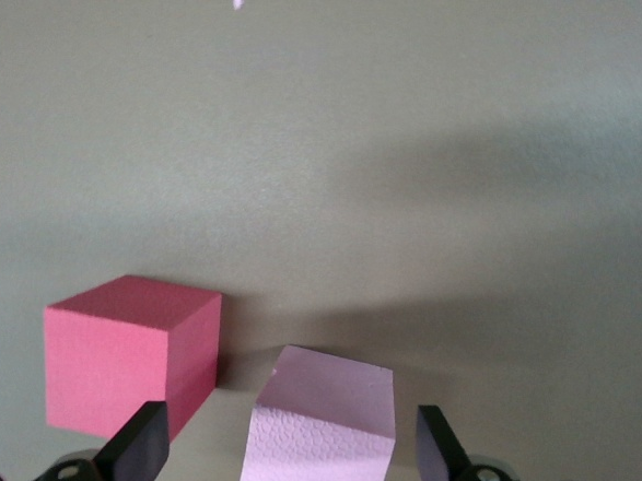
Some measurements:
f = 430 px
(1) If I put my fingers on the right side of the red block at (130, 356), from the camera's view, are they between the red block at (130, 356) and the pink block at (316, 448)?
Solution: yes
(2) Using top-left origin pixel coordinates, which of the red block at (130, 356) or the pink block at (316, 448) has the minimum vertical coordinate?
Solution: the red block
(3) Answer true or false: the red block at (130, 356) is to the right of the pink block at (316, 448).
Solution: false
